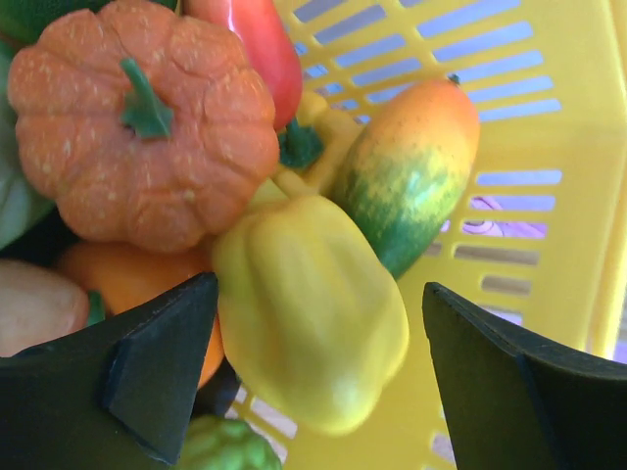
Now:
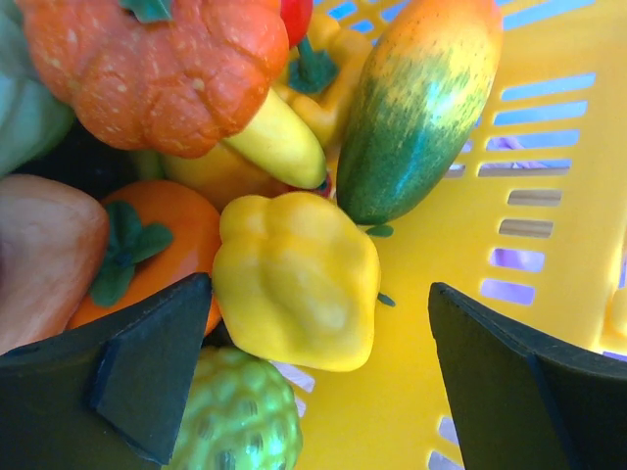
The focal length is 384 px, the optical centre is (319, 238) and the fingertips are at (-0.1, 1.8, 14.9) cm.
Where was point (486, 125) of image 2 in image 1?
[462, 208]
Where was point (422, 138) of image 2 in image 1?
[401, 229]
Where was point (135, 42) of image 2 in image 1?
[130, 154]
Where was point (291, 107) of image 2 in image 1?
[275, 182]
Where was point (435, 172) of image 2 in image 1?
[412, 257]
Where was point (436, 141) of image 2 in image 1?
[414, 232]
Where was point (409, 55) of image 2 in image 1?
[391, 155]
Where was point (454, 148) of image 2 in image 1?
[430, 236]
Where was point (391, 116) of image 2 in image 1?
[371, 208]
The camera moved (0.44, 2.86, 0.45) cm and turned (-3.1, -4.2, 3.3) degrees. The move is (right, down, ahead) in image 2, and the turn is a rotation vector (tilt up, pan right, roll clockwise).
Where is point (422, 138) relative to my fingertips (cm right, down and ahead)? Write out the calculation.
In image 1: (401, 229)
Lens distortion: small
Without the rotation = (401, 229) rotated by (3.1, 4.2, -3.3) degrees = (430, 202)
Disparity in y = 202 − 138 = 64 px
Pixels from centre = 202 − 238 = -36 px
Depth = (focal length × move down − pixels from centre × move ahead) / disparity = (384 × 2.86 − (-36) × 0.45) / 64 = (1098.24 − (-16.2)) / 64 = 1114.44 / 64 = 17.4 cm
Right of the camera = (x − centre x) × depth / focal length = (422 − 319) × 17.4 / 384 = 4.7 cm
Down from the camera = (y − centre y) × depth / focal length = (138 − 238) × 17.4 / 384 = -4.5 cm
Offset = (right, down, depth) − fingertips = (4.7, -4.5, 17.4) − (-0.1, 1.8, 14.9) = (4.8, -6.3, 2.5) cm
Would the fingertips close on that exact spot? no
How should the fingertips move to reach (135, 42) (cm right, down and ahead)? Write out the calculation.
In image 1: (130, 154)
Lens distortion: small
Without the rotation = (130, 154) rotated by (3.1, 4.2, -3.3) degrees = (157, 145)
Disparity in y = 145 − 42 = 103 px
Pixels from centre = 145 − 238 = -93 px
Depth = (focal length × move down − pixels from centre × move ahead) / disparity = (384 × 2.86 − (-93) × 0.45) / 103 = (1098.24 − (-41.85)) / 103 = 1140.09 / 103 = 11.1 cm
Right of the camera = (x − centre x) × depth / focal length = (135 − 319) × 11.1 / 384 = -5.3 cm
Down from the camera = (y − centre y) × depth / focal length = (42 − 238) × 11.1 / 384 = -5.7 cm
Offset = (right, down, depth) − fingertips = (-5.3, -5.7, 11.1) − (-0.1, 1.8, 14.9) = (-5.2, -7.5, -3.8) cm
Would the fingertips close on that exact spot? no
